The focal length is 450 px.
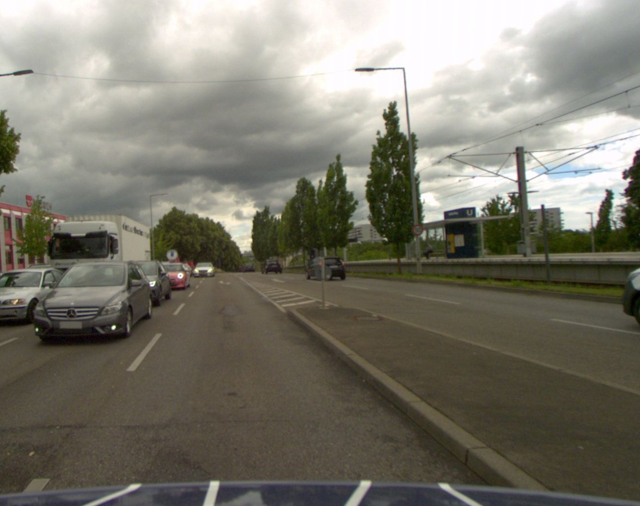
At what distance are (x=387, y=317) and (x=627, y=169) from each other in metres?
47.3

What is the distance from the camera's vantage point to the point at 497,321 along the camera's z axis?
1121 centimetres

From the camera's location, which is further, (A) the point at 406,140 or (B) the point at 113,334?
(A) the point at 406,140

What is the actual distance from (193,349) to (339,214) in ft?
99.9

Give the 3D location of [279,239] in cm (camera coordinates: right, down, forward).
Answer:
(-589, -180, 6002)

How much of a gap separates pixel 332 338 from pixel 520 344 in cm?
318

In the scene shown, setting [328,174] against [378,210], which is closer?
[378,210]

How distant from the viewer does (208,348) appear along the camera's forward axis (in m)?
7.81

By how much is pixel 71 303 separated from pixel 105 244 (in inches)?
444

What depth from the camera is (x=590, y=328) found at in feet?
33.6

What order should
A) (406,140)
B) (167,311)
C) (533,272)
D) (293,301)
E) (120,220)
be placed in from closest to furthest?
(167,311) → (293,301) → (120,220) → (533,272) → (406,140)

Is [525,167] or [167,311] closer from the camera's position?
[167,311]

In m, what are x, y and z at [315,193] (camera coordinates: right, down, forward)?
(-0.89, -5.57, 43.37)

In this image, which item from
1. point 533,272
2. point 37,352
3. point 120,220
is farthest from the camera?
point 533,272

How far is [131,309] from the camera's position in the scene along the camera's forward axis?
8.50m

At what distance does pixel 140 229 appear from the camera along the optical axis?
22592mm

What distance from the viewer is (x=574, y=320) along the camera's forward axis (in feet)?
37.9

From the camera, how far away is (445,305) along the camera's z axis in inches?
557

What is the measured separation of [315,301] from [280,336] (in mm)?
6539

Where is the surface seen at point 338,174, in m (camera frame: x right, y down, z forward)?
(1.09, -6.45, 38.52)

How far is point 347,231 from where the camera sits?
1488 inches

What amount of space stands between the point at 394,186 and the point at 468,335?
1857cm

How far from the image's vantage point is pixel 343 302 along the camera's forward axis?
1516cm
